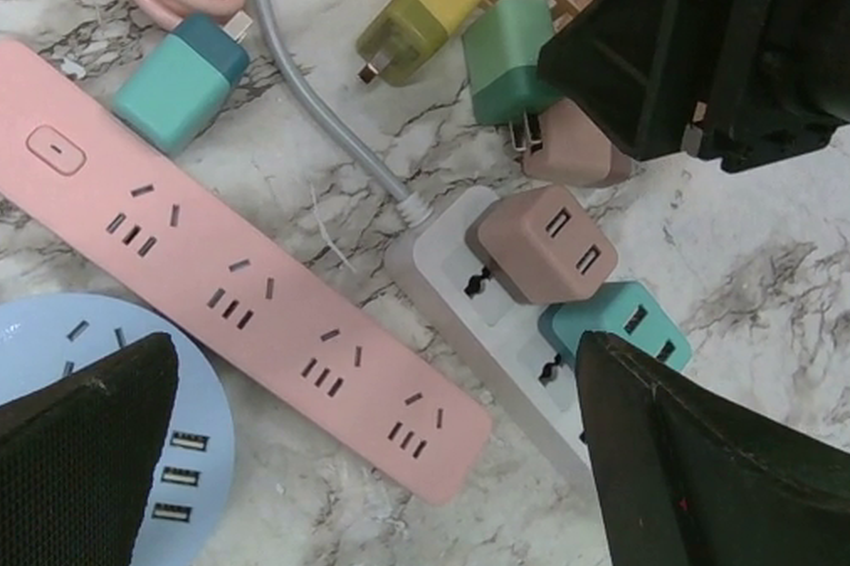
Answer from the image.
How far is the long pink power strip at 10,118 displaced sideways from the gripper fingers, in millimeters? Left: 123 mm.
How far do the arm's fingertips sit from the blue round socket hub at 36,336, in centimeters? Roughly 14.0 cm.
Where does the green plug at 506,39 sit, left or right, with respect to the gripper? Right.
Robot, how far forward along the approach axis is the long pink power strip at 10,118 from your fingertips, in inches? Roughly 4.2 in.
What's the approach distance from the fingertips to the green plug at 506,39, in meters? Roughly 0.185 m.
